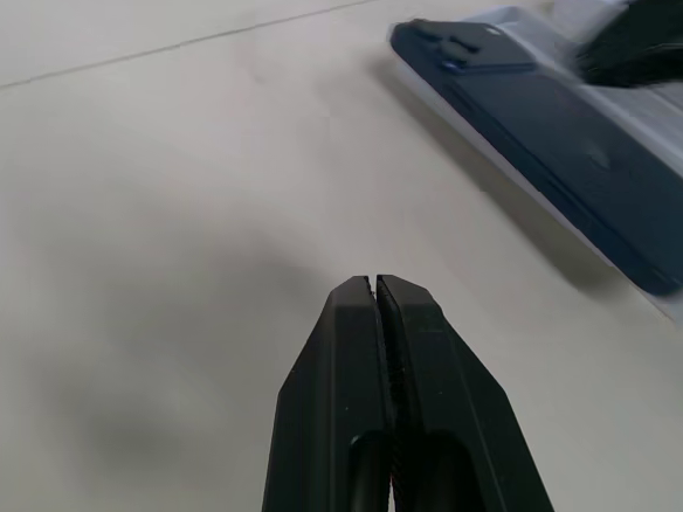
Along the viewing direction, how far away is the point at 518,163? Reply in plain English. -> The picture puts the point at 518,163 at a depth of 19.2cm.
Between the point at 390,348 and the point at 380,113, which is further from where the shot was taken? Reply in plain English. -> Between the point at 390,348 and the point at 380,113, the one that lies farther from the camera is the point at 380,113.
Checking: how far is the point at 311,256 from the point at 397,421? Reply in plain English. -> Measured in 3D, the distance from the point at 311,256 to the point at 397,421 is 10.9cm.
Tell me the distance from the camera to the point at 397,421. Reply in plain English. -> The point at 397,421 sits 6.4cm from the camera.
How far is the point at 435,54 beyond the point at 311,256 as seen from the camera? Reply in plain English. -> Depth-wise, the point at 435,54 exceeds the point at 311,256 by 4.1cm.
